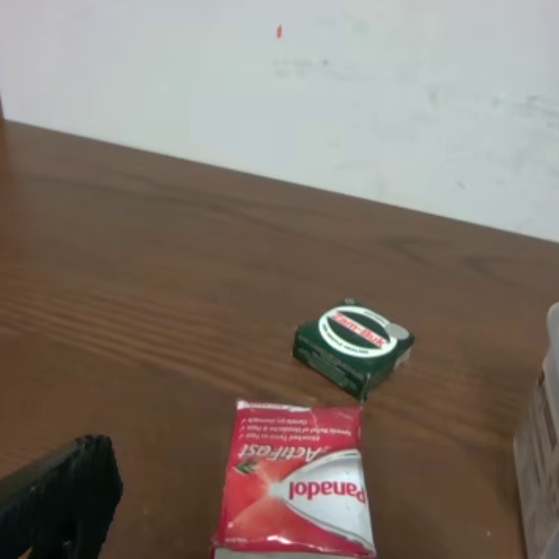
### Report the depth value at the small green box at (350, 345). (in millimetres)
Roughly 343 mm.

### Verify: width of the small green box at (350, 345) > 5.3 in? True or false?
False.

